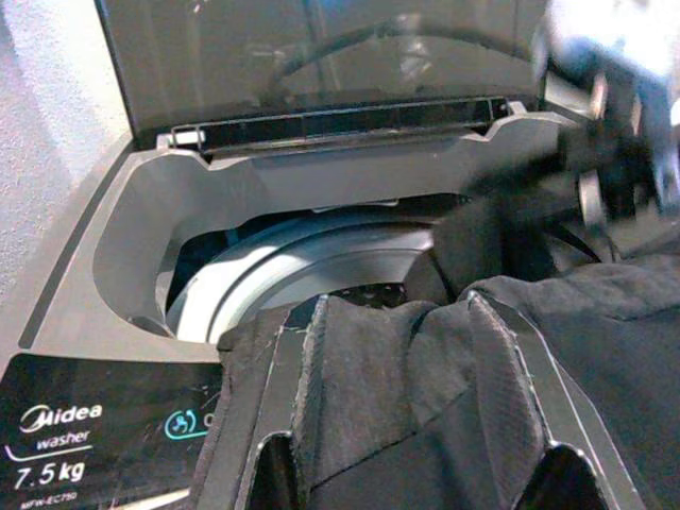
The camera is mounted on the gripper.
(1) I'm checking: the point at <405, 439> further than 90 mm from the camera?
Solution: Yes
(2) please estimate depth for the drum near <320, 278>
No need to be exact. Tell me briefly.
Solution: It's about 526 mm away.
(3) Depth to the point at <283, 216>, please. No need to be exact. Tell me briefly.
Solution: 483 mm or so.
